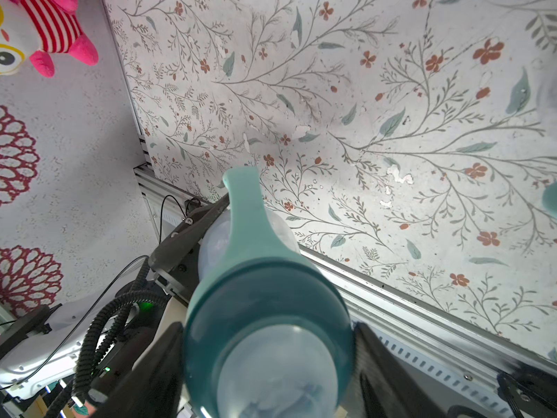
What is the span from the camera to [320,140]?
304 millimetres

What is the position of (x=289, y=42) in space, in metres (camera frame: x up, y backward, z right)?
(0.180, -0.268, 0.012)

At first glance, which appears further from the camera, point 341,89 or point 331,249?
point 331,249

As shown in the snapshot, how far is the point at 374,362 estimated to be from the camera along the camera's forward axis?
80mm

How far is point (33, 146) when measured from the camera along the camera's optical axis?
17.44 inches

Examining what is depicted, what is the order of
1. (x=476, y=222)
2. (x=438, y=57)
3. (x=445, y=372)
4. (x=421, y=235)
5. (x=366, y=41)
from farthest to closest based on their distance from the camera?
1. (x=445, y=372)
2. (x=421, y=235)
3. (x=476, y=222)
4. (x=366, y=41)
5. (x=438, y=57)

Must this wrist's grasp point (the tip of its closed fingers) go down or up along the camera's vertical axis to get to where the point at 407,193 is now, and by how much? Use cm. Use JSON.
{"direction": "up", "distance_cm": 6.6}

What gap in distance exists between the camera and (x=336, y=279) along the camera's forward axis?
404mm

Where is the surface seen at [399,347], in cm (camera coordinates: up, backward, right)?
(-21.2, -39.8, 19.8)

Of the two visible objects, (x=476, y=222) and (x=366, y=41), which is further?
(x=476, y=222)

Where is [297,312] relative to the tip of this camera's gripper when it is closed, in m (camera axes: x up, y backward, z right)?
(0.018, 0.019, 0.010)

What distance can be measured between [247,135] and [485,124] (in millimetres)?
279

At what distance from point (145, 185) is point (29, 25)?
0.365 metres

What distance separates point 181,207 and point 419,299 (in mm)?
515

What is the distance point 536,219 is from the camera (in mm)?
229

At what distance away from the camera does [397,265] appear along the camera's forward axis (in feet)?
1.083

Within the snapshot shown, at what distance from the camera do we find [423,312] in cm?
34.4

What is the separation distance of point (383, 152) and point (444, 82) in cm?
7.8

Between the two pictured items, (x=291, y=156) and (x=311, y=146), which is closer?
(x=311, y=146)

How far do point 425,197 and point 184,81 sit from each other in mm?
389

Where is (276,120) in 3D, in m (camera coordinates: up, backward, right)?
(0.115, -0.323, -0.003)

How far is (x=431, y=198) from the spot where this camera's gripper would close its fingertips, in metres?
0.251

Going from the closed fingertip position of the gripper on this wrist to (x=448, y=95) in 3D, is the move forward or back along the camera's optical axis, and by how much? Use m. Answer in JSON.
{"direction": "forward", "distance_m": 0.123}

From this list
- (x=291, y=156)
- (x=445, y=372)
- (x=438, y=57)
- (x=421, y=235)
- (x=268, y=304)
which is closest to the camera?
(x=268, y=304)

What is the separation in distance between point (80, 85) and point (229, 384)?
64.7 cm

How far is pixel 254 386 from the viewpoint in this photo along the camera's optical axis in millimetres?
74

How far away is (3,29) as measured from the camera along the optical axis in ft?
0.979
